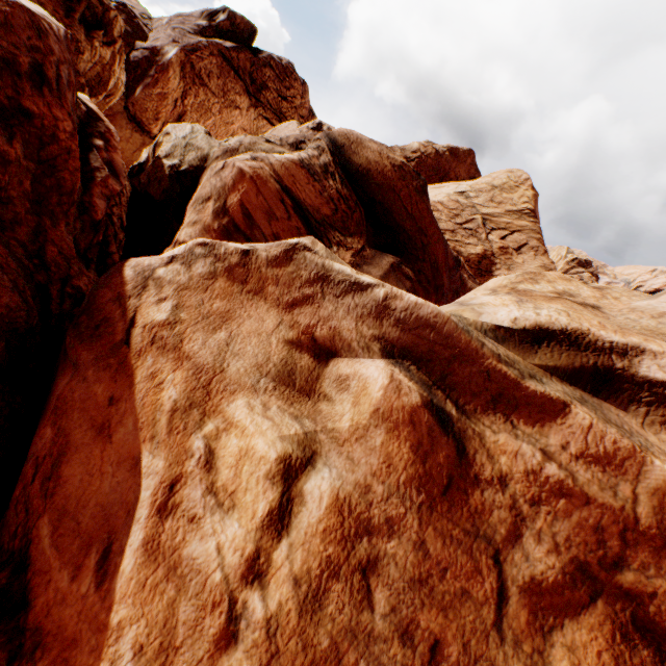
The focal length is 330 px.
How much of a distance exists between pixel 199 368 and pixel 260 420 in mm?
1222

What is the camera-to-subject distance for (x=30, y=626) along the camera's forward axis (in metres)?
3.70

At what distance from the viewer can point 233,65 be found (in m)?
29.9

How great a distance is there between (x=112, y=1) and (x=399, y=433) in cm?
4185

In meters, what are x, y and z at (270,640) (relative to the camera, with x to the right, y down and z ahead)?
(-0.62, 3.05, 3.30)

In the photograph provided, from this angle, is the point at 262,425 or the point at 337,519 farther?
the point at 262,425

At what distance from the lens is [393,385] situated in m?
3.92

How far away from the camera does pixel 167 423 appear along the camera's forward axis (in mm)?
4422

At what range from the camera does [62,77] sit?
19.5ft

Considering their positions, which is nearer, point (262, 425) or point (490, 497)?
point (490, 497)

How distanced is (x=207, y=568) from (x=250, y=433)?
1.47 meters

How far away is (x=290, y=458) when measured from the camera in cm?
404

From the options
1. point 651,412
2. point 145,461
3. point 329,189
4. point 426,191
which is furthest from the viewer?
point 426,191

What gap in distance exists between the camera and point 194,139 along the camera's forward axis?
43.5ft

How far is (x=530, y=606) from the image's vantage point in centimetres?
329

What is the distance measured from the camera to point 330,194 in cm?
1068

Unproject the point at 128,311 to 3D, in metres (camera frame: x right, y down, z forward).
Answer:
(-3.20, -0.33, 5.21)

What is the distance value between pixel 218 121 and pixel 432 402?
3412 cm

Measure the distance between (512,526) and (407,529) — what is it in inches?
43.2

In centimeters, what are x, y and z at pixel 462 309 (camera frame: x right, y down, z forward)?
(203, -37, 521)

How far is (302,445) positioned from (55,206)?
6.58m

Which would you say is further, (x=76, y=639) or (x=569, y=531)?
(x=76, y=639)

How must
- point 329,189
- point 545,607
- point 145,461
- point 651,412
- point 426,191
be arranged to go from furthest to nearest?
1. point 426,191
2. point 329,189
3. point 145,461
4. point 651,412
5. point 545,607
